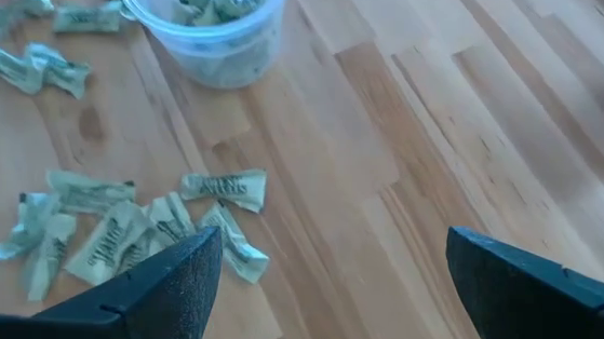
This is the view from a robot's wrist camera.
Prompt: Say how far the point at (164, 144) is from the point at (64, 90). Answer in centimeters. Answer in JSON.
Response: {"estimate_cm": 9.5}

Prompt: As seen in the photo, which lies farther from the camera: the point at (69, 296) or the point at (204, 247)? Answer in JSON.
Response: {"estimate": "point at (69, 296)"}

Prompt: Depth reading at the point at (64, 90)? Answer in centimeters. Answer in JSON.
Response: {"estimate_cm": 27.8}

Prompt: Looking at this photo, what's the depth of the point at (164, 144)? Answer in centimeters. Answer in JSON.
Response: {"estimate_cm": 26.6}

Prompt: Depth to the point at (468, 129), please. Answer in centimeters. Answer in JSON.
Response: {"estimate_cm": 28.0}

